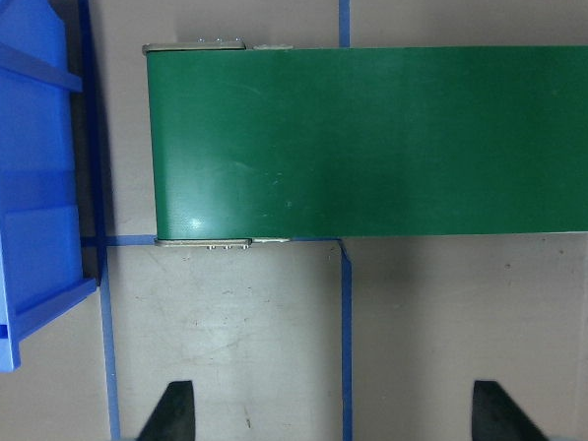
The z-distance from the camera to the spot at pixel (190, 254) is 45.1 cm.
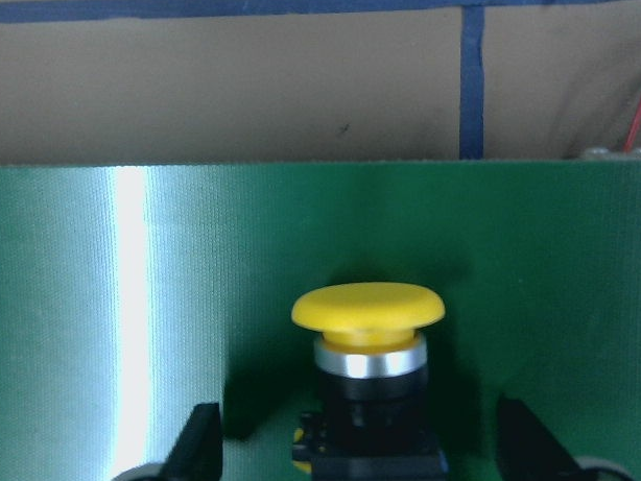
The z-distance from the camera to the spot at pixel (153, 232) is 15.2 cm.
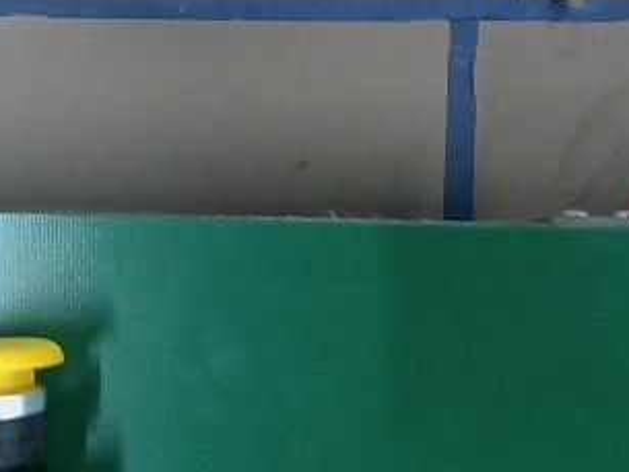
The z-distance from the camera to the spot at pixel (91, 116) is 34.4 cm.
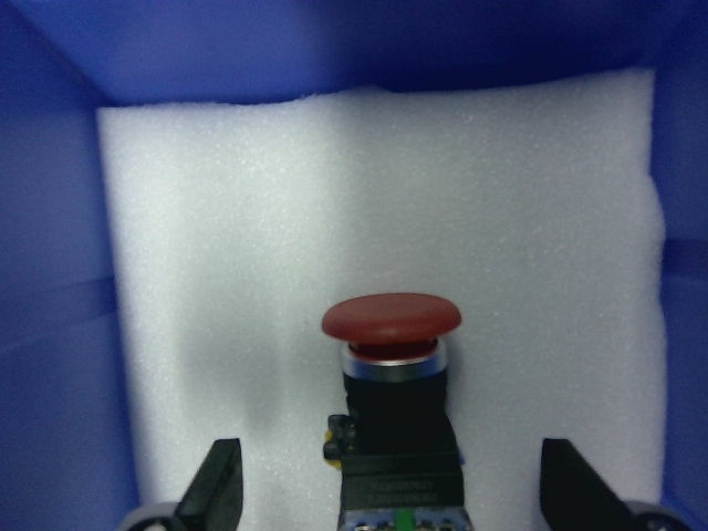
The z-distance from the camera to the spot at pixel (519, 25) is 13.9 cm.
